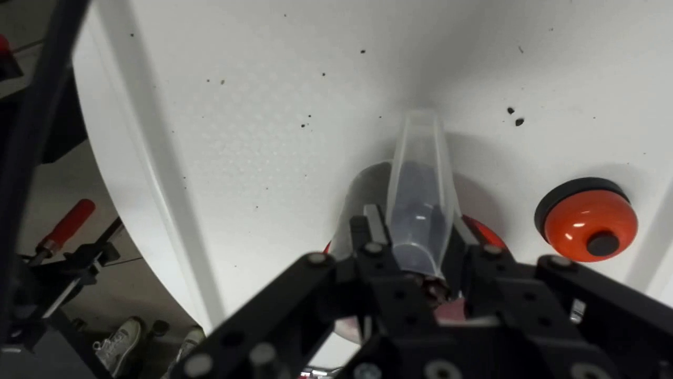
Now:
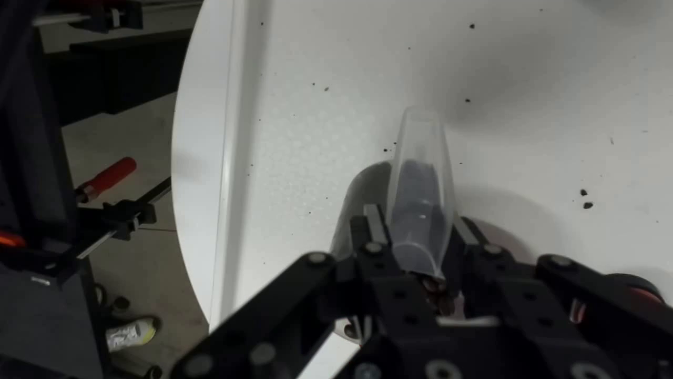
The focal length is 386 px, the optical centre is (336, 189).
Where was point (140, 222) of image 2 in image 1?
[102, 263]
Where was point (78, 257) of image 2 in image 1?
[43, 316]
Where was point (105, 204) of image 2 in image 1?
[66, 254]
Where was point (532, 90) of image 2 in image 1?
[424, 20]
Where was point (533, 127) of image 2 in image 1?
[439, 59]
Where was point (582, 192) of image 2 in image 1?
[510, 111]
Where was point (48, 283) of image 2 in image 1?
[19, 350]
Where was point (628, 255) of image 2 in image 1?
[575, 159]
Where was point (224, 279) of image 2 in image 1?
[201, 293]
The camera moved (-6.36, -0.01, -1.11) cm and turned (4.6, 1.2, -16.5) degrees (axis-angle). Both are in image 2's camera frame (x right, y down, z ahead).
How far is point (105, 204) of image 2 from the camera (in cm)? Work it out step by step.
Match in image 1: (66, 254)
Lens distortion: small
Without the rotation = (66, 254) rotated by (-4.6, -1.2, 16.5) degrees = (39, 204)
Disparity in x = 39 - 105 = -66 px
Pixels from centre = 39 - 336 = -297 px
Depth = (focal length × move right - pixels from centre × move ahead) / disparity = (386 × (-6.36) - (-297) × (-1.11)) / (-66) = (-2454.96 - 329.67) / (-66) = -2784.63 / (-66) = 42.2 cm
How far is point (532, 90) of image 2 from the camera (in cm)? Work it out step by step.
Match in image 1: (424, 20)
Lens distortion: small
Without the rotation = (424, 20) rotated by (-4.6, -1.2, 16.5) degrees = (452, 85)
Disparity in x = 452 - 532 = -80 px
Pixels from centre = 452 - 336 = 116 px
Depth = (focal length × move right - pixels from centre × move ahead) / disparity = (386 × (-6.36) - 116 × (-1.11)) / (-80) = (-2454.96 - (-128.76)) / (-80) = -2326.2 / (-80) = 29.1 cm
